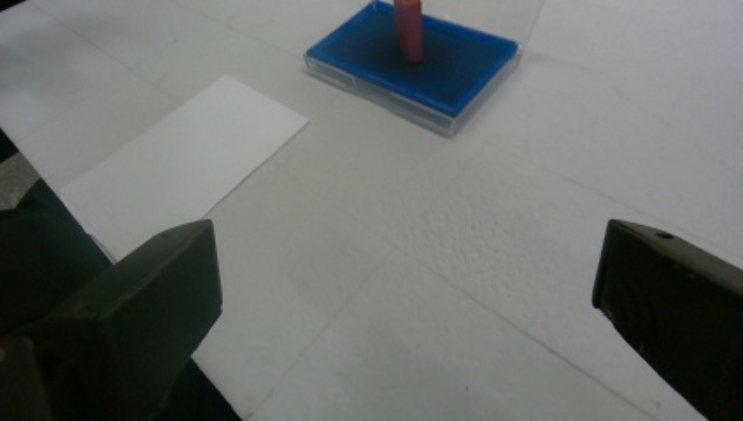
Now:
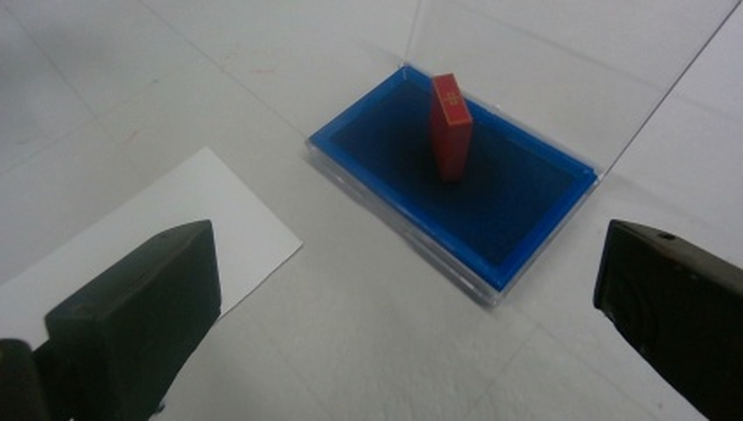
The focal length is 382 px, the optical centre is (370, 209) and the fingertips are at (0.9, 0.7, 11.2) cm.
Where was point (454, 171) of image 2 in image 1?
[415, 52]
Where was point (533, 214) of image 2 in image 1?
[475, 73]
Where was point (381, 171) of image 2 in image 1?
[362, 63]
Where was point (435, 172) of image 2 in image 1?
[402, 58]
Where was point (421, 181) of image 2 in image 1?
[392, 65]
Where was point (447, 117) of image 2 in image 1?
[404, 1]
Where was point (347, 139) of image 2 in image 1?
[335, 49]
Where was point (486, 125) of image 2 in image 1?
[438, 27]
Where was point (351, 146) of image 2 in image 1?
[338, 53]
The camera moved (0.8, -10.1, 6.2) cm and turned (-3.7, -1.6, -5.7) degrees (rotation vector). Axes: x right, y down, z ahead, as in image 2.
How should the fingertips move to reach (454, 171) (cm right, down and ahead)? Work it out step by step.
Same point in image 1: (415, 52)
Lens distortion: small
Corrected for the turn = (415, 52) rotated by (3.7, 1.6, 5.7) degrees = (444, 28)
Parallax in y = 28 − 171 = -143 px
Pixels from centre = 28 − 209 = -181 px
Depth = (focal length × move down − pixels from centre × move ahead) ÷ parallax = (382 × (-10.1) − (-181) × 6.2) ÷ (-143) = (-3858.2 − (-1122.2)) ÷ (-143) = -2736 ÷ (-143) = 19.1 cm
Right of the camera = (x − centre x) × depth ÷ focal length = (454 − 370) × 19.1 ÷ 382 = 4.2 cm
Down from the camera = (y − centre y) × depth ÷ focal length = (171 − 209) × 19.1 ÷ 382 = -1.9 cm
From the fingertips = (right, down, depth) − fingertips = (4.2, -1.9, 19.1) − (0.9, 0.7, 11.2) = (3.3, -2.6, 7.9) cm
Between the fingers? no
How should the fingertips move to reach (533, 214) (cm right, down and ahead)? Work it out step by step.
Same point in image 1: (475, 73)
Lens distortion: small
Corrected for the turn = (475, 73) rotated by (3.7, 1.6, 5.7) degrees = (504, 55)
Parallax in y = 55 − 214 = -159 px
Pixels from centre = 55 − 209 = -154 px
Depth = (focal length × move down − pixels from centre × move ahead) ÷ parallax = (382 × (-10.1) − (-154) × 6.2) ÷ (-159) = (-3858.2 − (-954.8)) ÷ (-159) = -2903.4 ÷ (-159) = 18.3 cm
Right of the camera = (x − centre x) × depth ÷ focal length = (533 − 370) × 18.3 ÷ 382 = 7.8 cm
Down from the camera = (y − centre y) × depth ÷ focal length = (214 − 209) × 18.3 ÷ 382 = 0.2 cm
From the fingertips = (right, down, depth) − fingertips = (7.8, 0.2, 18.3) − (0.9, 0.7, 11.2) = (6.9, -0.5, 7.1) cm
Between the fingers? no
